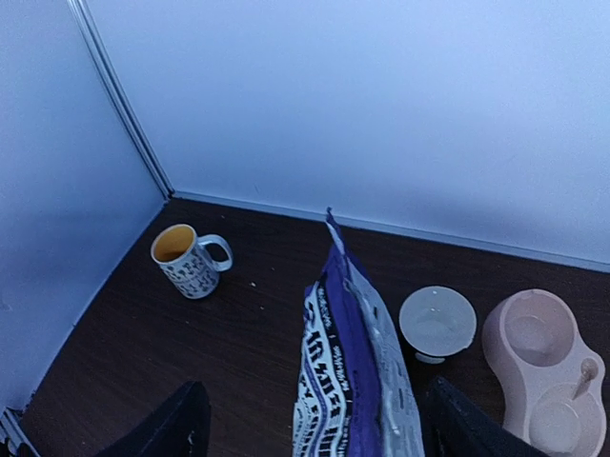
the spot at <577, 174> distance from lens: 391 millimetres
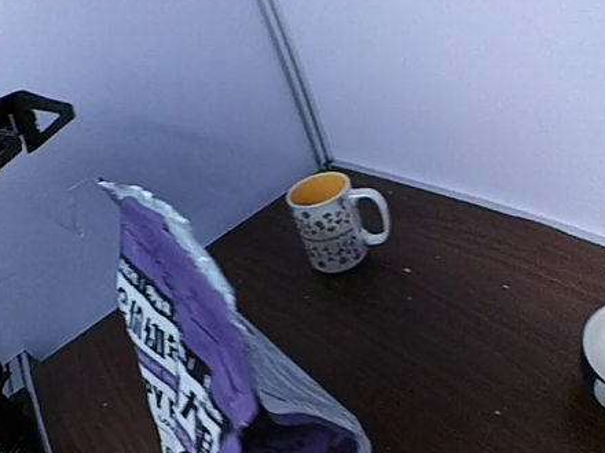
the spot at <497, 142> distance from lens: 640 millimetres
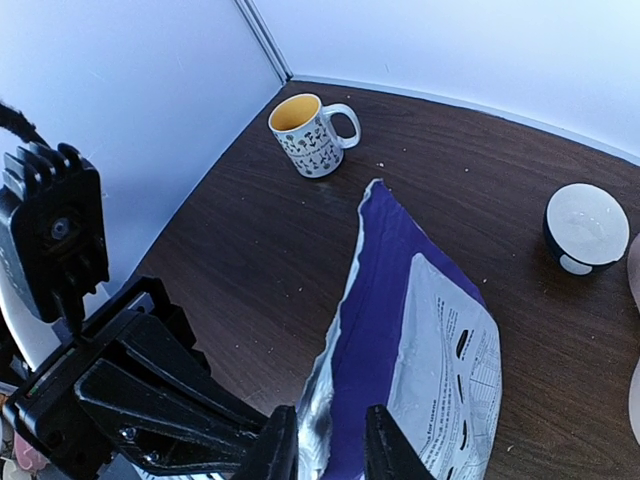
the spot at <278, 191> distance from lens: 594 millimetres
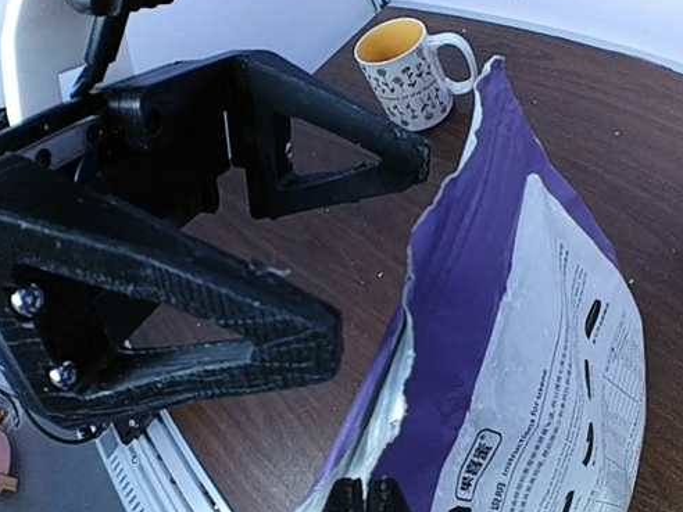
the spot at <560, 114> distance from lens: 489 millimetres
